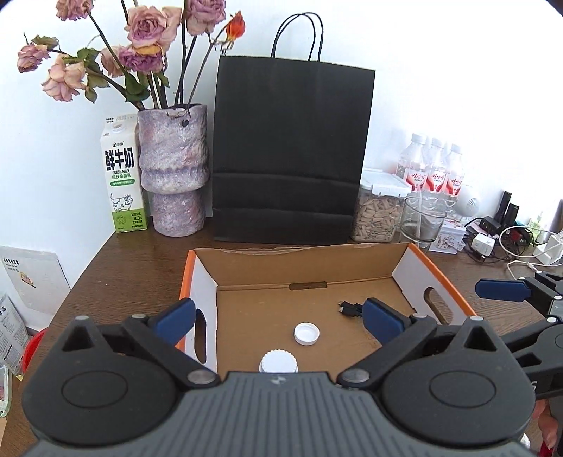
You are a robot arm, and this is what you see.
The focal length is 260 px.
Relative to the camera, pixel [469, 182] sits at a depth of 57.8cm.
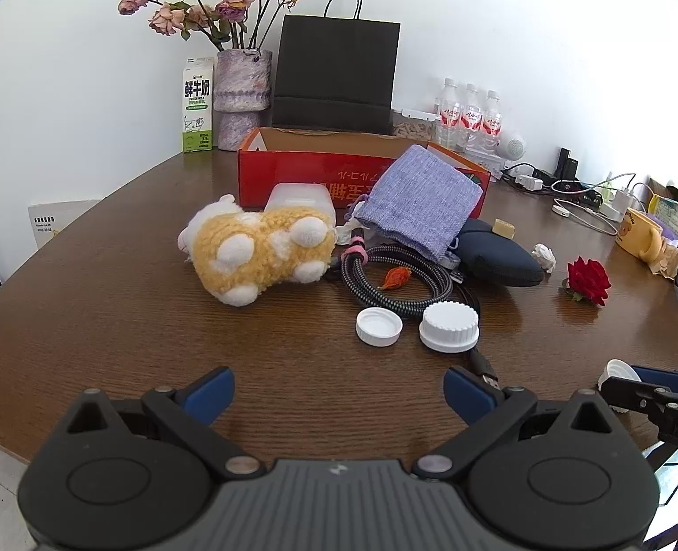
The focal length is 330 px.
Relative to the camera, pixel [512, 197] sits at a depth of 61.2cm.
